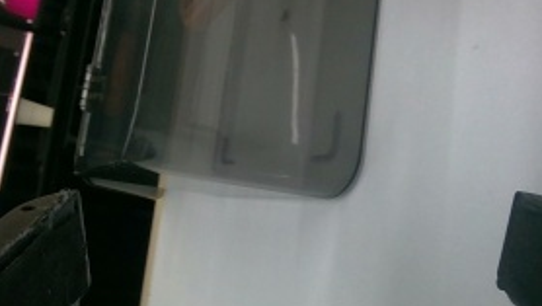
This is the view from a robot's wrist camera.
Between pixel (445, 67) and pixel (71, 137), the one lying at greater depth is pixel (71, 137).
The image puts pixel (153, 18) at a depth of 0.138 metres.
The difference in camera distance, pixel (273, 129) minus pixel (521, 84), is 0.031 metres.
In camera coordinates, pixel (207, 18) has a depth of 0.150 metres.
The z-distance from the camera to pixel (314, 242) is 0.202 metres.
The distance of pixel (153, 18) from pixel (314, 242) is about 0.123 metres.
